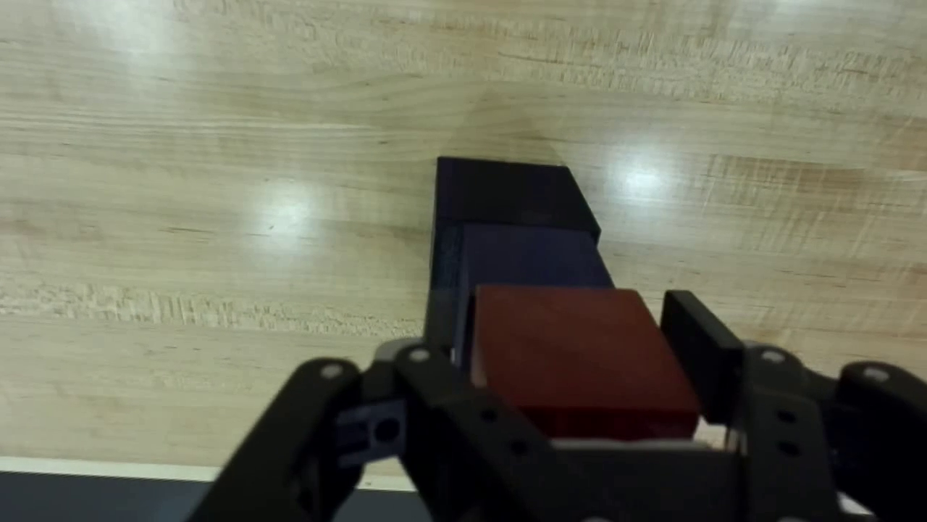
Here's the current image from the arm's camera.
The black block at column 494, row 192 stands 6.4 cm high.
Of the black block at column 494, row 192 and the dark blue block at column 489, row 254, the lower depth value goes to the dark blue block.
